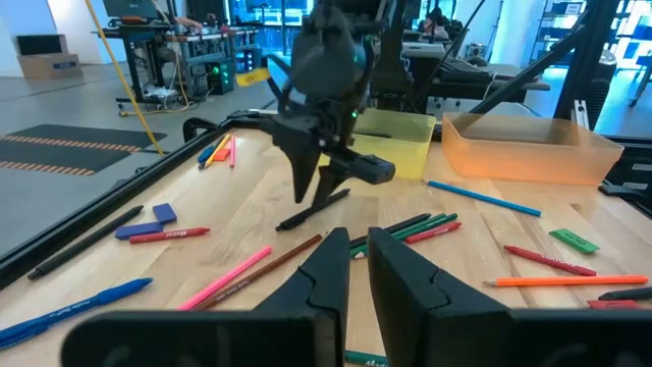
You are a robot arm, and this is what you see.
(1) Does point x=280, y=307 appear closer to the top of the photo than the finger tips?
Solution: No.
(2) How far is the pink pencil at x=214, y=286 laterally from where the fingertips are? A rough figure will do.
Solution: Should be 0.12 m left.
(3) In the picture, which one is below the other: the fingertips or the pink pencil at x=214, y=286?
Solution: In the picture, the pink pencil at x=214, y=286 is below the fingertips.
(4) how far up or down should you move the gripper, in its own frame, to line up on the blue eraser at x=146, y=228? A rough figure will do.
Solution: It's 0.13 m down in the gripper's frame.
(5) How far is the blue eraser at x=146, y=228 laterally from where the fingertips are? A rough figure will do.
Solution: Should be 0.23 m left.
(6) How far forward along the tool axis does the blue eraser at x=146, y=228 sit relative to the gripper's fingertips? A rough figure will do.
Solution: I'd say 0.26 m.
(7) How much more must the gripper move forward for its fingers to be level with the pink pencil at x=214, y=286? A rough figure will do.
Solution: 0.16 m from the fingertips.
